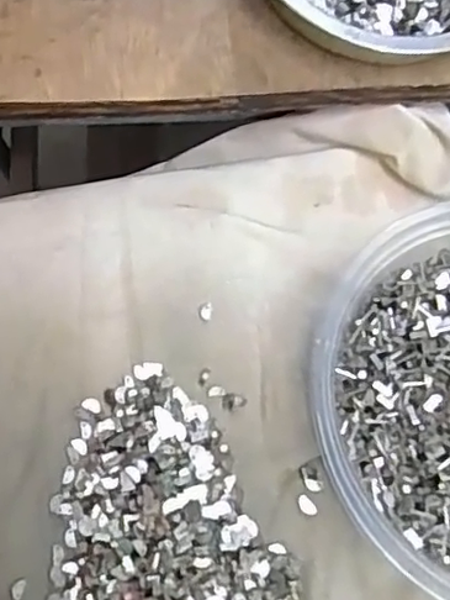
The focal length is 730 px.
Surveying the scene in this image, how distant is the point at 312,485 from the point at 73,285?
0.117 meters

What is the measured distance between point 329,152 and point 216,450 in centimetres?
13.9

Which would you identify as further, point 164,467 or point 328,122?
point 328,122

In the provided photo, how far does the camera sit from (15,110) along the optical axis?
11.15 inches

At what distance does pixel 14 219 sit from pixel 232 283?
0.312 ft

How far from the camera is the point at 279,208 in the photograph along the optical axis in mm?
312

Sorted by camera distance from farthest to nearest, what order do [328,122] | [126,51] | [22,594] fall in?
[328,122]
[126,51]
[22,594]

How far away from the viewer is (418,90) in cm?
30.3

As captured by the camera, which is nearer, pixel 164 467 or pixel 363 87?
pixel 164 467

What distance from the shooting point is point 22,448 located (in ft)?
0.893

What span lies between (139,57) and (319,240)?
0.107 metres

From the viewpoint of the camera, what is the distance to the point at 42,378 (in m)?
0.278

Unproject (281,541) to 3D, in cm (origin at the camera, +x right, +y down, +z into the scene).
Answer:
(1.9, 8.4, 27.6)

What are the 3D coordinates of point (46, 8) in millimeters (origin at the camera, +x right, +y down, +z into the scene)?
(-73, -120, 286)

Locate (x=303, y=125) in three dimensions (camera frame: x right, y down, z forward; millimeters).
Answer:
(35, -78, 326)

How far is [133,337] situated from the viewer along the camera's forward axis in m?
0.288

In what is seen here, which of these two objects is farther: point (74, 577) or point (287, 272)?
point (287, 272)

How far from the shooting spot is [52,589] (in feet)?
0.862

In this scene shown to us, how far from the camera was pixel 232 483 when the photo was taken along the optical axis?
0.276 m

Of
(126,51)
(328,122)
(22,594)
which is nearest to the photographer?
(22,594)

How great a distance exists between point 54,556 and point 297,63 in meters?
0.208

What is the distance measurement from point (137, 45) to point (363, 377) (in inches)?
6.15

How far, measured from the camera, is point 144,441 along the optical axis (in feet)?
0.891
